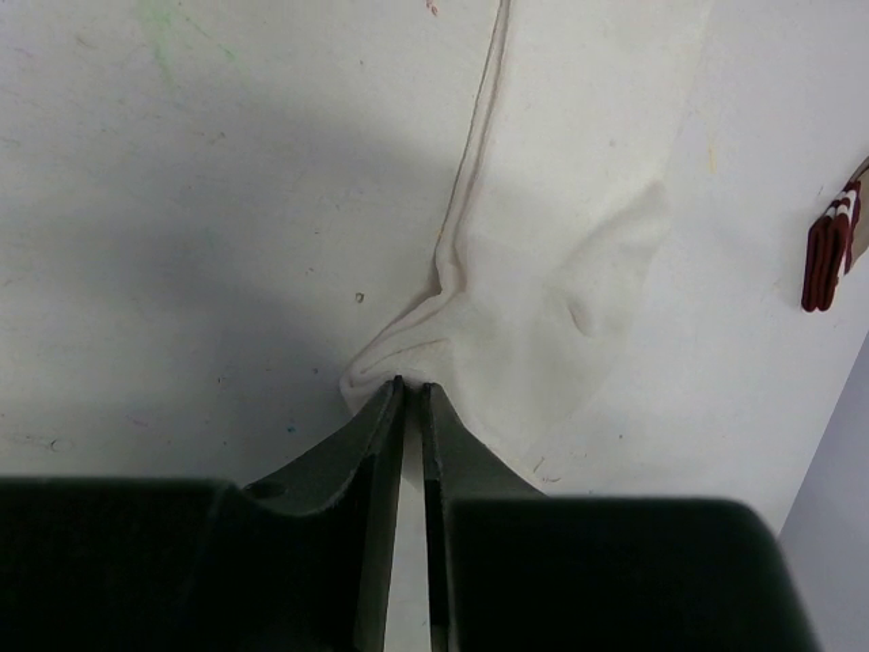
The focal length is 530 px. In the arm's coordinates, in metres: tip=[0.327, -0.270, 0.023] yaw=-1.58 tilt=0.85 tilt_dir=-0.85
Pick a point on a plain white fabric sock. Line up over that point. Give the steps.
Plain white fabric sock: pixel (557, 224)
Spot straight below the gripper: (385, 377)
Error right in the picture ≈ 0.071 m
Error up in the picture ≈ 0.039 m
Picture right, in the arm's axes = (cos(yaw), sin(yaw)) = (cos(-1.58), sin(-1.58)) = (-0.009, -1.000)
Picture up, in the arm's axes = (-sin(yaw), cos(yaw)) = (1.000, -0.009)
Move = error right * picture right + error up * picture up = 0.071 * (-0.009, -1.000) + 0.039 * (1.000, -0.009) = (0.038, -0.071) m
Goal = tip + move = (0.327, -0.270) + (0.038, -0.071) = (0.365, -0.341) m
Distance to move = sqrt(0.038^2 + (-0.071)^2) = 0.081 m
Lined up already (within 0.02 m)? 0.081 >= 0.02, so no
